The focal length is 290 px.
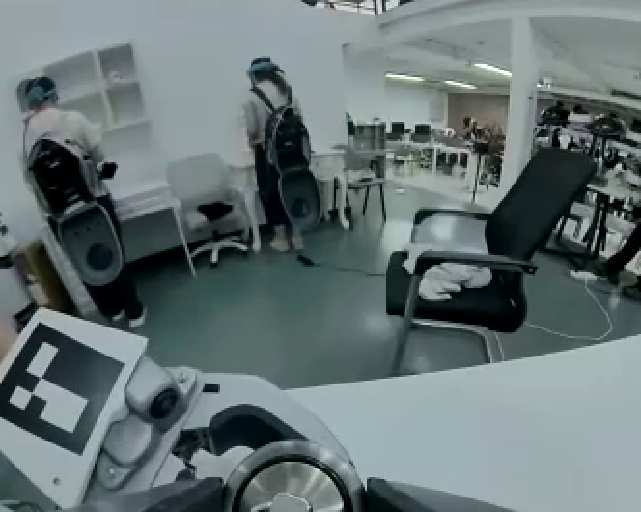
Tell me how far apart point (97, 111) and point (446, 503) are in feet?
9.74

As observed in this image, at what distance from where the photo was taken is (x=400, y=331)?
3.376 ft

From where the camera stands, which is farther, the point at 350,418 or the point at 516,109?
the point at 516,109

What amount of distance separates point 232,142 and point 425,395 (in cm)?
276.5

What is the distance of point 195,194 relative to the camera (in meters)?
2.42

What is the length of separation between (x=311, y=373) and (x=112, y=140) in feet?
7.93

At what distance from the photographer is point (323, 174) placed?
110.38 inches

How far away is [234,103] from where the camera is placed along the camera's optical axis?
2548 millimetres

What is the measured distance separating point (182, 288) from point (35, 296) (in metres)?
1.48

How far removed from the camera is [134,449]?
0.10 metres

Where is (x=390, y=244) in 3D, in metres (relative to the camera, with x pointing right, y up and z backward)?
(0.623, 0.114, -2.654)

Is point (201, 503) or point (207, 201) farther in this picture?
point (207, 201)

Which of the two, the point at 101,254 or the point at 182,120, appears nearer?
the point at 101,254

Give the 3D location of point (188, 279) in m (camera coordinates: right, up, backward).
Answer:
(-1.061, -0.150, -2.237)

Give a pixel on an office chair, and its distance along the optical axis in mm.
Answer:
[491, 265], 800 mm

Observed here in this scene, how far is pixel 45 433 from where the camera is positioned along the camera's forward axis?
0.08 metres

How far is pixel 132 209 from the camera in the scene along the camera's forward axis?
76.98 inches

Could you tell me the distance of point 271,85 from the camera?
2.15 meters
